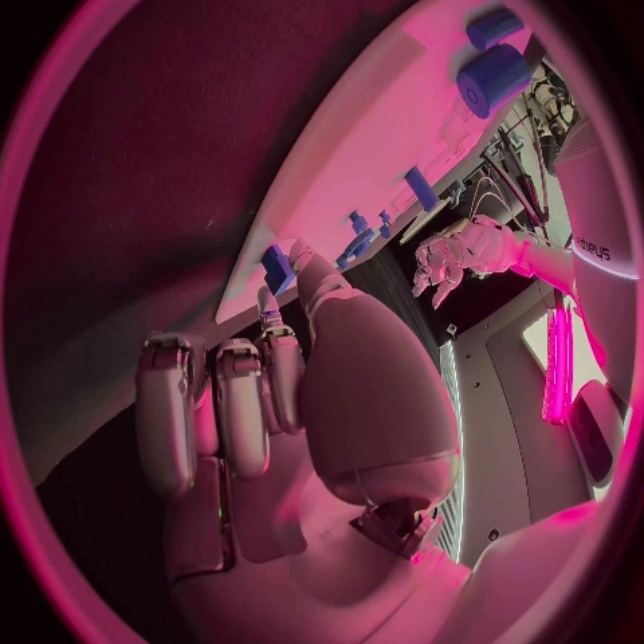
What distance is the point at (212, 310) from the camera at?
[A] 152 millimeters
[B] 591 millimeters
[C] 239 millimeters
[D] 376 millimeters
Answer: [A] 152 millimeters
From the camera's point of view, which is nearer: the point at (346, 226) or the point at (340, 136)?
[A] the point at (346, 226)
[B] the point at (340, 136)
Answer: [B] the point at (340, 136)
From where this photo was taken, how far away is the point at (167, 242)?
[A] 170 millimeters
[B] 61 millimeters
[C] 102 millimeters
[D] 284 millimeters
Answer: [B] 61 millimeters
So how far away from us is the point at (246, 273) in this picture?
[A] 220 millimeters
[B] 364 millimeters
[C] 133 millimeters
Answer: [C] 133 millimeters
The point at (220, 193) is how far from the camera?
[A] 45 millimeters
[B] 66 millimeters
Answer: [B] 66 millimeters
Guess how far the point at (306, 160) is from the lens.
[A] 69 millimeters
[B] 130 millimeters
Answer: [A] 69 millimeters
